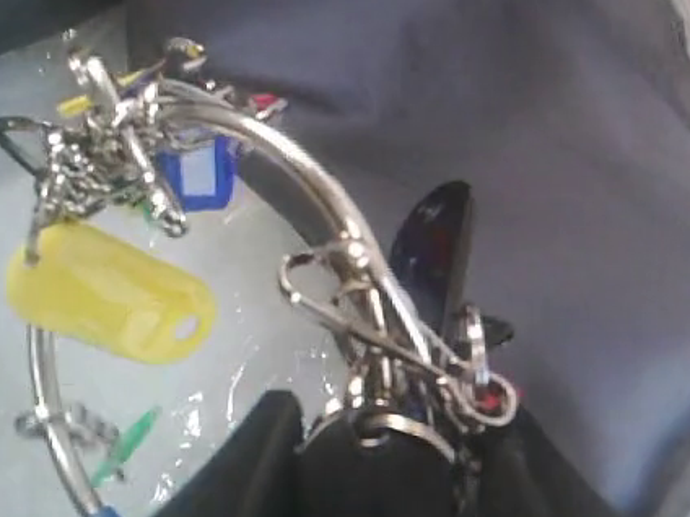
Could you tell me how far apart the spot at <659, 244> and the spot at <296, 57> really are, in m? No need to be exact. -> 0.13 m
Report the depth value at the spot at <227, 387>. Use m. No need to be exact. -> 0.29 m
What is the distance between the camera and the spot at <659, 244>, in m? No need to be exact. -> 0.26 m
